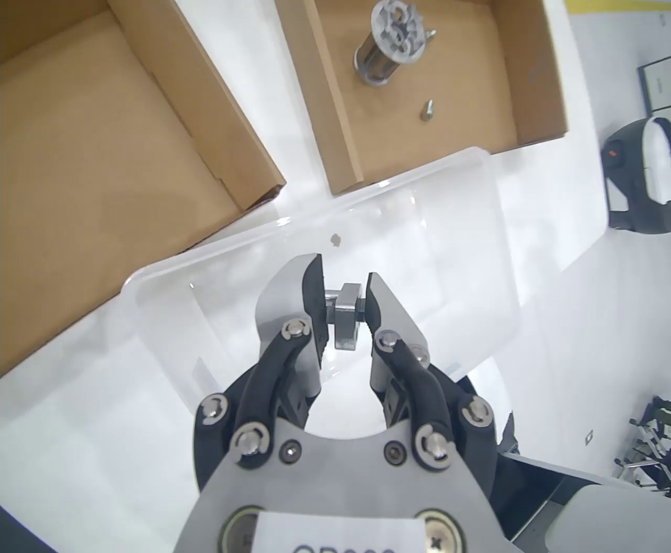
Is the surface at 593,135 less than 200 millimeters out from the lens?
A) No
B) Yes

A

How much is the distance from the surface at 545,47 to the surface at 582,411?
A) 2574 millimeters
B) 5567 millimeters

A

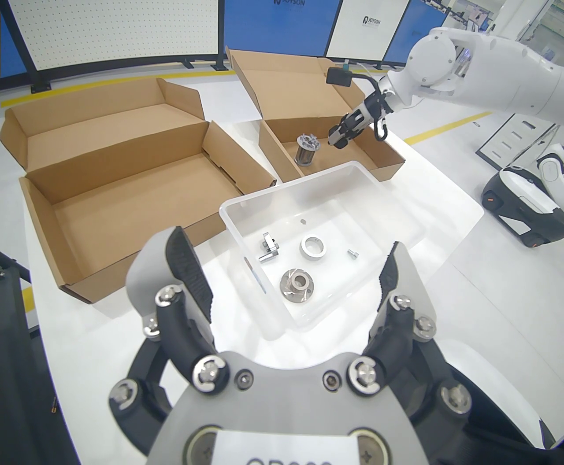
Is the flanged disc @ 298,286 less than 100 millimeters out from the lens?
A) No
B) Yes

A

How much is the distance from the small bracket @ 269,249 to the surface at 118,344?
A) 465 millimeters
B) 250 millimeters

B

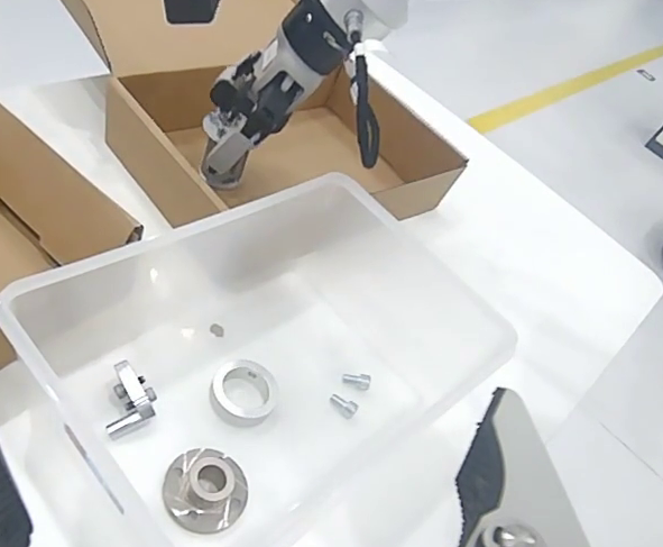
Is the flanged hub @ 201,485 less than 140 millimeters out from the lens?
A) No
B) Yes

A

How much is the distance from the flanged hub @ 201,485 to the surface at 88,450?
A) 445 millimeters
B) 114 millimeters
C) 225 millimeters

B

